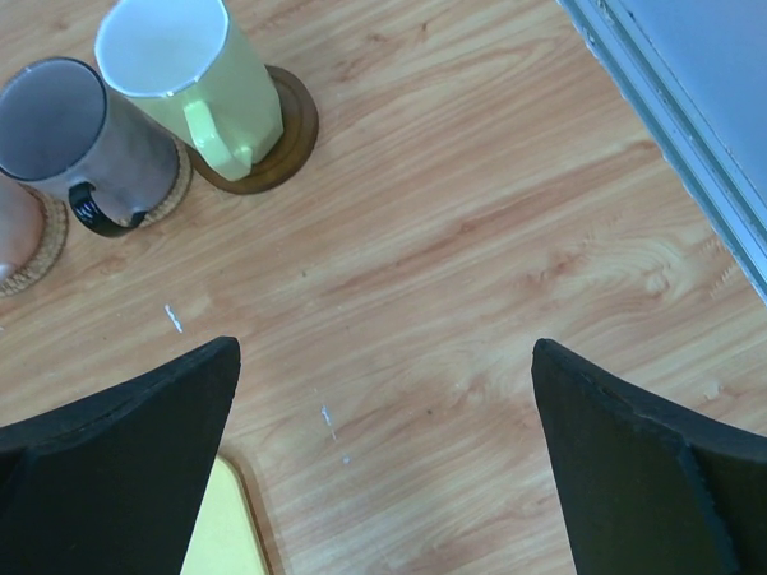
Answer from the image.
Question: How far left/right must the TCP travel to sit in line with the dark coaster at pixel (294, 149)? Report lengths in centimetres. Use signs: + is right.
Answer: -8

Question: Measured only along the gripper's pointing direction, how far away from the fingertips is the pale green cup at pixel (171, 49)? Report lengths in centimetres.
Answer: 22

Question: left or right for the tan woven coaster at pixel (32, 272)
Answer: left

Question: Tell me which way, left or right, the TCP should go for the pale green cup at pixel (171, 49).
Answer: left

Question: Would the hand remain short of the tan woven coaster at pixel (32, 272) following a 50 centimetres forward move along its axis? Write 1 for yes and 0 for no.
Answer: 0

